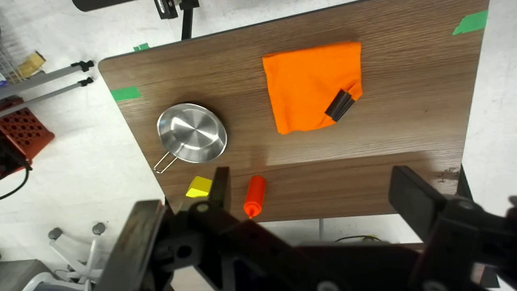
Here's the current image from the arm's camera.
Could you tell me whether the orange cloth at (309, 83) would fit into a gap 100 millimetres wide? No
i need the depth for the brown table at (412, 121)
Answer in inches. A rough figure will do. I'd estimate 21 inches.
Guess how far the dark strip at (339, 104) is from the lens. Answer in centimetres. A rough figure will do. The camera is 51 centimetres from the dark strip at (339, 104).
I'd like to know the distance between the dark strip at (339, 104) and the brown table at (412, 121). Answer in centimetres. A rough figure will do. Around 14 centimetres.
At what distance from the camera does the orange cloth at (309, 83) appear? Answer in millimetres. The camera is 505 millimetres from the orange cloth at (309, 83).
